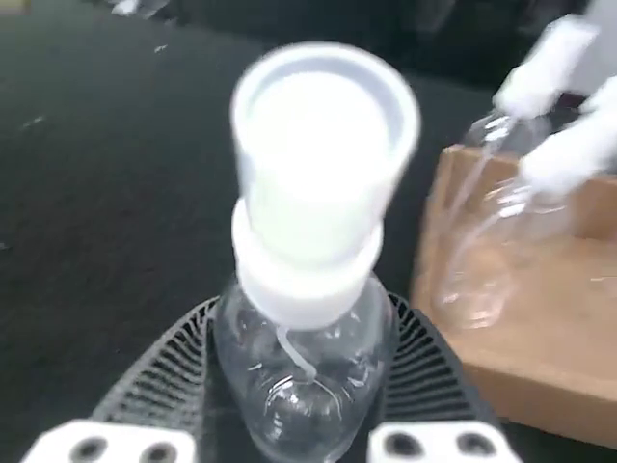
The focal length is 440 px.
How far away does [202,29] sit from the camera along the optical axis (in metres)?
0.44

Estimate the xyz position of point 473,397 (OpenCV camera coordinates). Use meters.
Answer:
(0.034, 0.034, 0.086)

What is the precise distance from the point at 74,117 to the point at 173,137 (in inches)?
3.45

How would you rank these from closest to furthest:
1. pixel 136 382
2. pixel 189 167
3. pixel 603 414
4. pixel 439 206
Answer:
1. pixel 136 382
2. pixel 603 414
3. pixel 439 206
4. pixel 189 167

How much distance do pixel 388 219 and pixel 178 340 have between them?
21.4 centimetres

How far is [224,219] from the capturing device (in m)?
0.30

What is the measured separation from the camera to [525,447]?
21.3 centimetres

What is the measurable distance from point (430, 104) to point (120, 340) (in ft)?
0.96

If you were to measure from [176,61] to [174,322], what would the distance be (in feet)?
0.87

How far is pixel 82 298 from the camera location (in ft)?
0.85

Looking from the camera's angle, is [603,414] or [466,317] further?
[466,317]

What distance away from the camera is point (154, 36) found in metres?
0.43

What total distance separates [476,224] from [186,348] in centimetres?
23.3

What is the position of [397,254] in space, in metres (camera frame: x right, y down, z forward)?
(0.060, 0.018, 0.279)

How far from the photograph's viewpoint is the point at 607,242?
11.14 inches

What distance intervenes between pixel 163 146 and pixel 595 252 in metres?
0.31

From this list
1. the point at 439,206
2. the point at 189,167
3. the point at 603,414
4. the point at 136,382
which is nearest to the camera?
the point at 136,382

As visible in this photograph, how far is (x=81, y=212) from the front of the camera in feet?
0.98

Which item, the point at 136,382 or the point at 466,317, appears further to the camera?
the point at 466,317

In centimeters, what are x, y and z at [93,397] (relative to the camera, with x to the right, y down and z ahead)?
(-10.8, 8.8, 22.6)

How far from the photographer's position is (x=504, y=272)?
0.27m

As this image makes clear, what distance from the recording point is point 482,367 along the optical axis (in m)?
0.19
